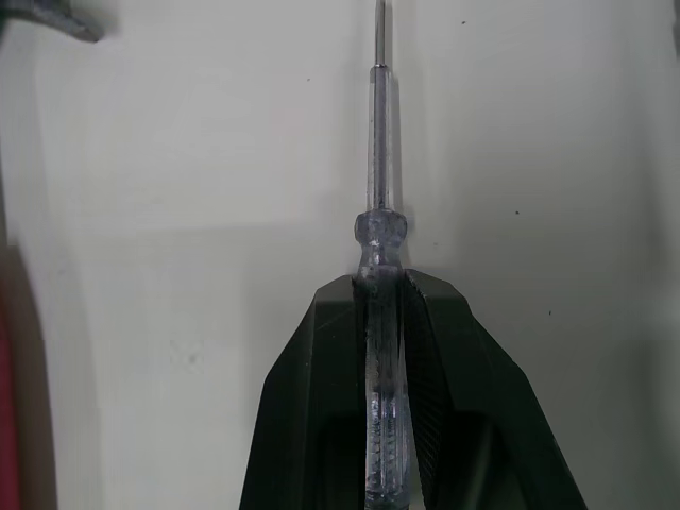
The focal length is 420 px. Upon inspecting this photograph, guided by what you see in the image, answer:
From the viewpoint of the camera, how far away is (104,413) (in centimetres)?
9.6

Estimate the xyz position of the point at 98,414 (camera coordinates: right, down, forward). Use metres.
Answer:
(-0.056, 0.037, 0.096)

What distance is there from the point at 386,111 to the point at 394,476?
85mm

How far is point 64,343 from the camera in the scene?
0.10 meters

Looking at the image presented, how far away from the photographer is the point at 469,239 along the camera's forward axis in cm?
10.0

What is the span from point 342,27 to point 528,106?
0.05m

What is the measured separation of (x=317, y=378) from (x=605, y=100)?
0.329 feet

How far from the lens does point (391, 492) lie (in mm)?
90

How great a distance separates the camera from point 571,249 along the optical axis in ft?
0.33

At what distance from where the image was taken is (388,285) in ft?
0.32

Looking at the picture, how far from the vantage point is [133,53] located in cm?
10.8

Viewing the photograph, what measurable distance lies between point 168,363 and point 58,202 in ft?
0.16

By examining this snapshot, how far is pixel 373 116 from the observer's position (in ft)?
0.34

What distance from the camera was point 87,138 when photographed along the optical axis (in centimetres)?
10.5

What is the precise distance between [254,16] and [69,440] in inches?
4.44

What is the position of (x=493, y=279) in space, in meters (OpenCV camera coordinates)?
(0.036, 0.006, 0.098)

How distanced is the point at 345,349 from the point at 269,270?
39 millimetres

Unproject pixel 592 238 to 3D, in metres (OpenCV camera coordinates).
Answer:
(0.061, -0.004, 0.100)
